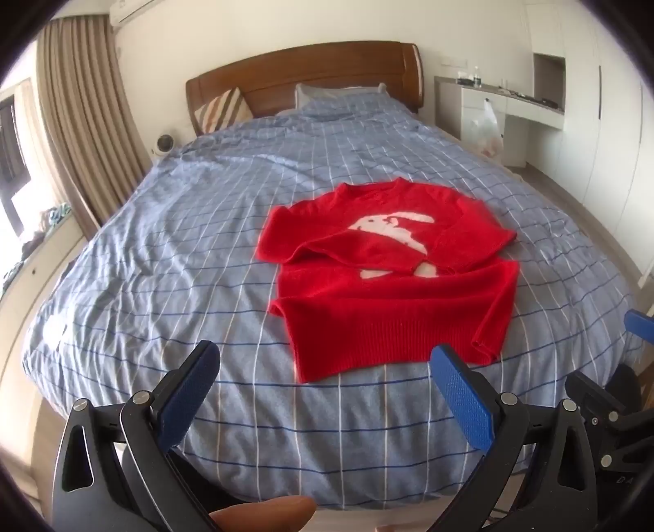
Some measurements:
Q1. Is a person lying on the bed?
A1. No, nobody is lying on the bed.

Q2. What's the z-distance of the bed at <348, 446> from the camera?
A2. Close to 220 millimetres.

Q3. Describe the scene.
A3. A bedroom is seen from the foot of a bed with a wooden headboard and a blue-grey checked cover. A red garment with a white design lies on the bed, and dark gripper jaws with blue pads reach in from the bottom. There is a curtained window on the left and white cabinets on the right.

